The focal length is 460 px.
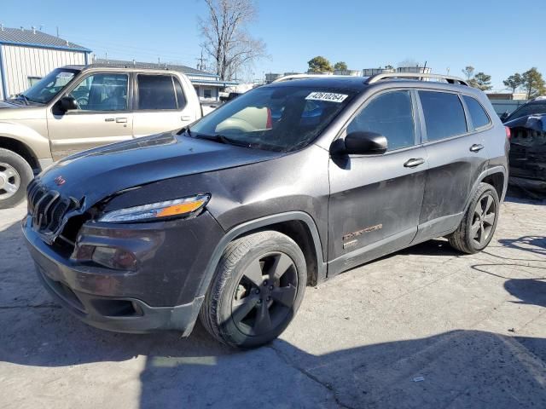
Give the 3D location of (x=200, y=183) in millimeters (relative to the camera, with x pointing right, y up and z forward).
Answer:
(-423, 121, 2646)

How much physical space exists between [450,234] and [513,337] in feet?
5.33

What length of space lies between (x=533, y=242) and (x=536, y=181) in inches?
104

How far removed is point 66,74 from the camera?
6633 mm

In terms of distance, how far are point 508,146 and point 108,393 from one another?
15.5 feet

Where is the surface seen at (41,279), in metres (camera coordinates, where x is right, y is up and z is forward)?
(-1.52, -0.50, 3.00)

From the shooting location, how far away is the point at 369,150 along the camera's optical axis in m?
3.15

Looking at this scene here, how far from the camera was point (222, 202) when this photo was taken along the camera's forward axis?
2.62 metres

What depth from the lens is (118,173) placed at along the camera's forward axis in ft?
8.88

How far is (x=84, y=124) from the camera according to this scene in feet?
21.2

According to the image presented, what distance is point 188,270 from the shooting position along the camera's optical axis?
2.54 meters

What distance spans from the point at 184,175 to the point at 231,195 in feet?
0.99

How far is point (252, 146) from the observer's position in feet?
10.9

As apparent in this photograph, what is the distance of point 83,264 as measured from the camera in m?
2.50

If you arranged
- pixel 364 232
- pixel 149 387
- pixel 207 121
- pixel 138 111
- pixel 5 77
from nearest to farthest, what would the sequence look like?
1. pixel 149 387
2. pixel 364 232
3. pixel 207 121
4. pixel 138 111
5. pixel 5 77

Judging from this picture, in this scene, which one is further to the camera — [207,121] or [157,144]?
[207,121]

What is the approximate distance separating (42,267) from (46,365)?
60cm

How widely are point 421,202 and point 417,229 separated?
0.82ft

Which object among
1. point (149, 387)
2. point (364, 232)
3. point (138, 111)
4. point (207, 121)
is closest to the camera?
point (149, 387)

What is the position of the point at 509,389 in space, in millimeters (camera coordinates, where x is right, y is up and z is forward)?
(1404, -1100, 2705)

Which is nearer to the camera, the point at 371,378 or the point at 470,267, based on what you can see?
the point at 371,378

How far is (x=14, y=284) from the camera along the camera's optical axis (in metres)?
3.82

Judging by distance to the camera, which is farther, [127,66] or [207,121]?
[127,66]
